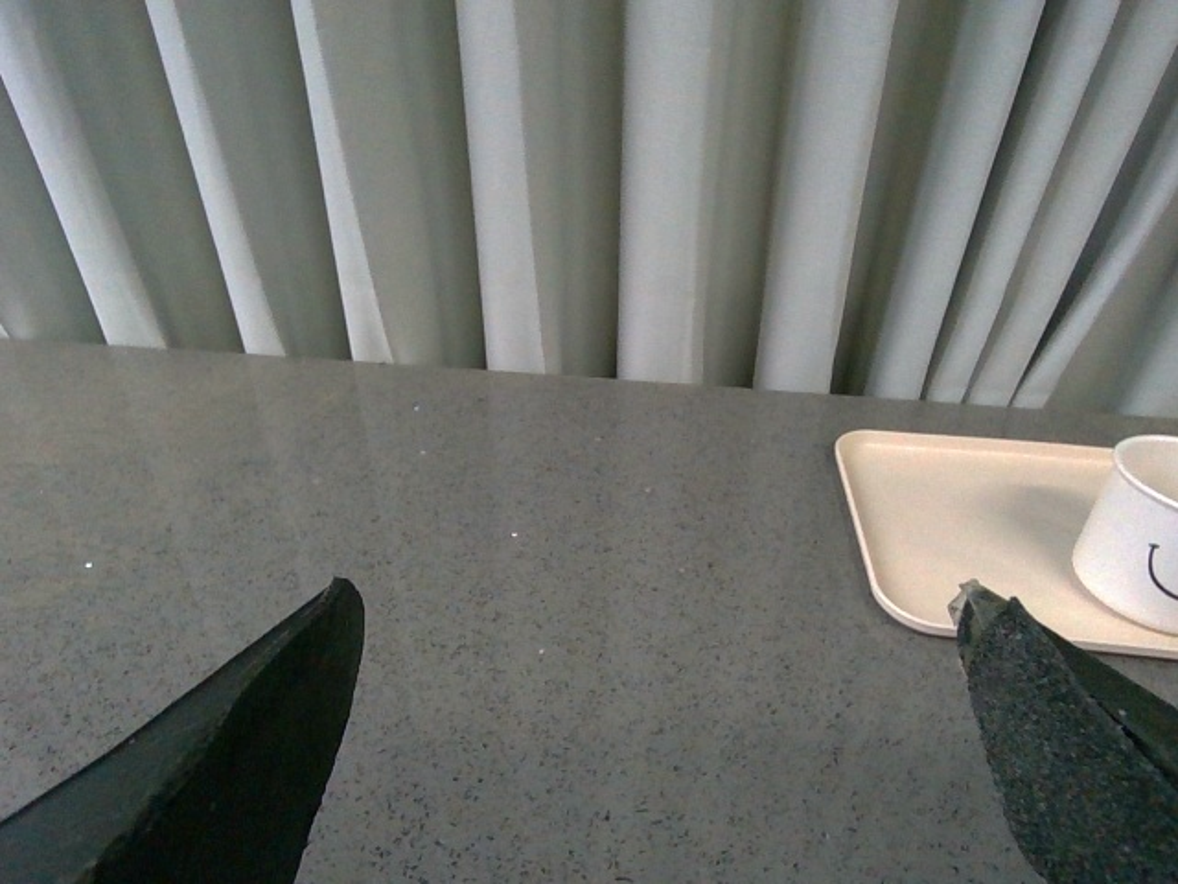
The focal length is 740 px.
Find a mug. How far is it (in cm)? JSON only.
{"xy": [1127, 547], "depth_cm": 40.7}
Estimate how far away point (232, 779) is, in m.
0.070
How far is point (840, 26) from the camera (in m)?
0.515
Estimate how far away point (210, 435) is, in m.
0.622
